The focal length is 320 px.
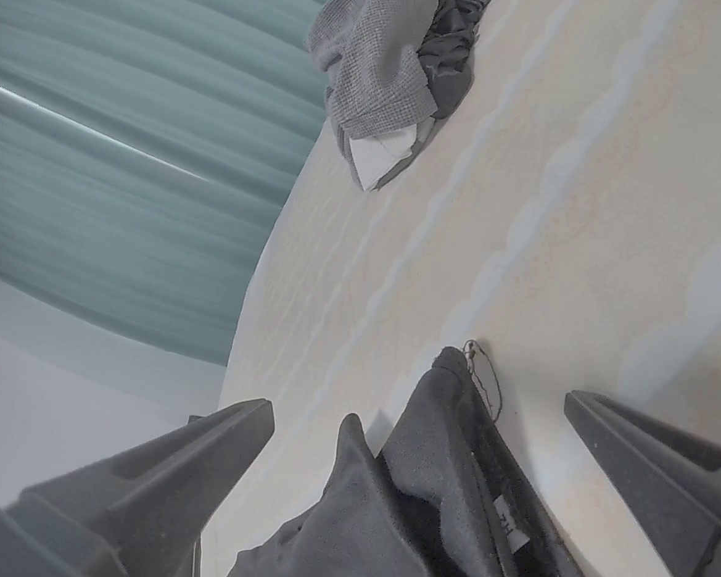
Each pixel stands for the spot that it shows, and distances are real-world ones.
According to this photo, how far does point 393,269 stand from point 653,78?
191 mm

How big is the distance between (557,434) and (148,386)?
2.867 metres

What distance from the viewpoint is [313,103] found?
1357 mm

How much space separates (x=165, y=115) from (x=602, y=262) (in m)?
1.841

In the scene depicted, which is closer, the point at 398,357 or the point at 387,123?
the point at 398,357

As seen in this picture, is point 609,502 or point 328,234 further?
point 328,234

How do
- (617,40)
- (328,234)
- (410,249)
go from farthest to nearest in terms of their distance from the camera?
(328,234), (410,249), (617,40)

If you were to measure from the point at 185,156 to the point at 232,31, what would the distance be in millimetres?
669

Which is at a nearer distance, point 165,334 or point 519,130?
point 519,130

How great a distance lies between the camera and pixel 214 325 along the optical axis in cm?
235.3

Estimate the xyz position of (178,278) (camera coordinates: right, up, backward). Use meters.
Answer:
(-1.215, 0.038, -2.024)

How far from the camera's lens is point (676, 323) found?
63 mm

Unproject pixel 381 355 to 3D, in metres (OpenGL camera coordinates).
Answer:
(0.013, -0.045, -0.212)

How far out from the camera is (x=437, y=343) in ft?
0.532

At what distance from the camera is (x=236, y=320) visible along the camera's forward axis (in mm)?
2311

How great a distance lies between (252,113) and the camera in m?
1.372

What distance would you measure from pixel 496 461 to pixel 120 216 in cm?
221.5

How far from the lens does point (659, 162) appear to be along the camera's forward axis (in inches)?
2.85

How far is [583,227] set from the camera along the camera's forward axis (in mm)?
99

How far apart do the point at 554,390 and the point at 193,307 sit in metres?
2.455

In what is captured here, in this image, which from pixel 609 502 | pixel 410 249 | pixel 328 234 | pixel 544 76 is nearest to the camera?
pixel 609 502

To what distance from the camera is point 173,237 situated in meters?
1.815

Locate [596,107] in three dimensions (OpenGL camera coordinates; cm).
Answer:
(9.9, 7.5, -9.8)
